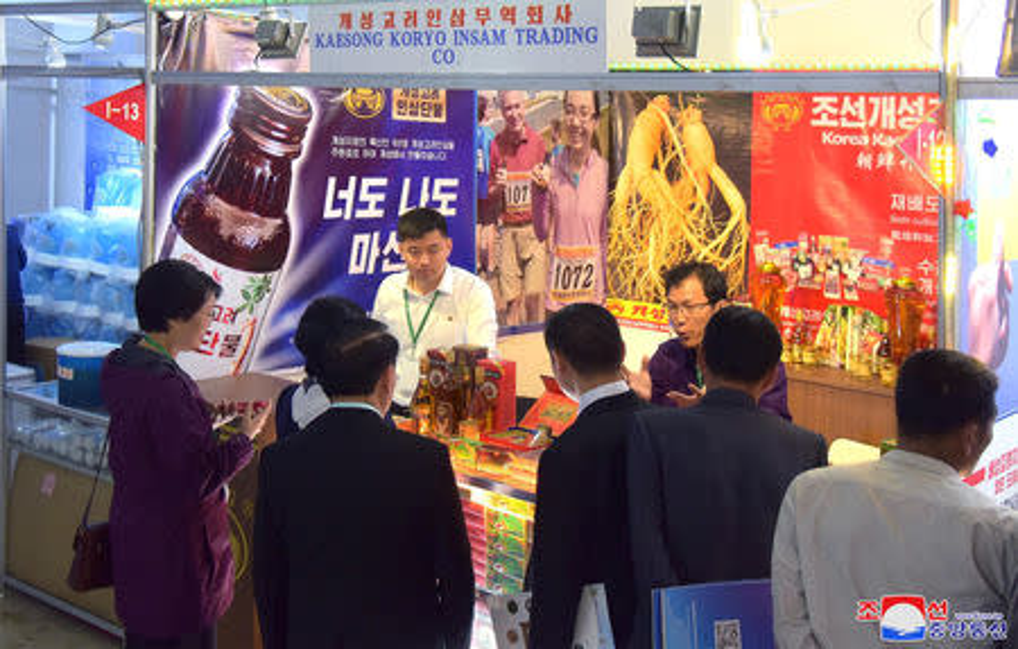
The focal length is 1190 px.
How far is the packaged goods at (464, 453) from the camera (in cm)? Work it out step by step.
Edges: (463, 438), (463, 468)
Real size ≈ 9.8 cm
Size in pixels = 468 - 438 = 30 px
Distance = focal length × real size / size in pixels = 1190 × 9.8 / 30 = 388.7 cm
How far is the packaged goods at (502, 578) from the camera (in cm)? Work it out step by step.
Edges: (486, 581), (524, 580)
Real size ≈ 12.5 cm
Size in pixels = √((524 - 486)² + (581 - 580)²) = 38 px
Distance = focal length × real size / size in pixels = 1190 × 12.5 / 38 = 391.4 cm
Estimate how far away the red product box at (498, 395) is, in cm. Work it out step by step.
Edges: (496, 358), (495, 432)
Real size ≈ 24.6 cm
Size in pixels = √((496 - 495)² + (432 - 358)²) = 74 px
Distance = focal length × real size / size in pixels = 1190 × 24.6 / 74 = 395.6 cm
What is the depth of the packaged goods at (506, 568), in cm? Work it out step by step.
Edges: (490, 564), (527, 568)
Real size ≈ 12.2 cm
Size in pixels = √((527 - 490)² + (568 - 564)²) = 37 px
Distance = focal length × real size / size in pixels = 1190 × 12.2 / 37 = 392.4 cm
